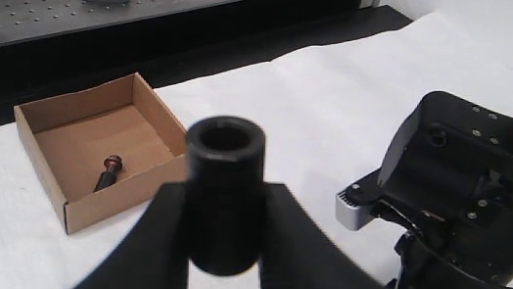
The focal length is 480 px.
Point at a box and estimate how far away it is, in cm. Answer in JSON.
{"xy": [69, 132], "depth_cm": 57.2}
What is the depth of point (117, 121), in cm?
59.6
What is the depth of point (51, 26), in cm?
64.1
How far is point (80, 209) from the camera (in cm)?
45.4
